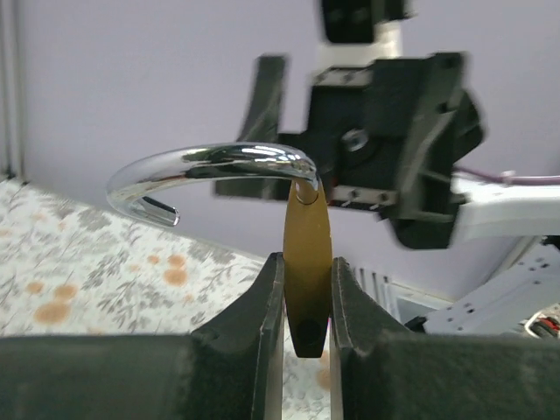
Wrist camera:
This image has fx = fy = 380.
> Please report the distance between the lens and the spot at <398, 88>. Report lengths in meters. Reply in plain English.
The z-distance from the camera to the spot at <398, 88> is 0.236 m.
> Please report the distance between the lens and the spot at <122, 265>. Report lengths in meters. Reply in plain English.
The z-distance from the camera to the spot at <122, 265> is 0.648 m.
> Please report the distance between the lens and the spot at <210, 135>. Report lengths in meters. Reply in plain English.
The z-distance from the camera to the spot at <210, 135> is 0.722 m.
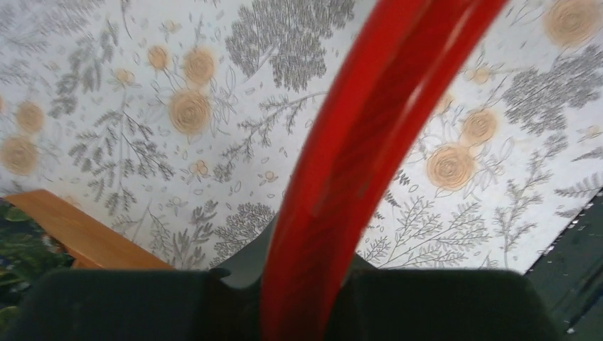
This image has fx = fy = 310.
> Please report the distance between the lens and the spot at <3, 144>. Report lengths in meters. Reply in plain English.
The z-distance from the camera to the spot at <3, 144> is 0.298 m.
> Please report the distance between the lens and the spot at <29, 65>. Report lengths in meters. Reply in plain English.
The z-distance from the camera to the spot at <29, 65> is 0.284 m.
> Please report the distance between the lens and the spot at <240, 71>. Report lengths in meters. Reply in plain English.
The z-distance from the camera to the spot at <240, 71> is 0.268 m.
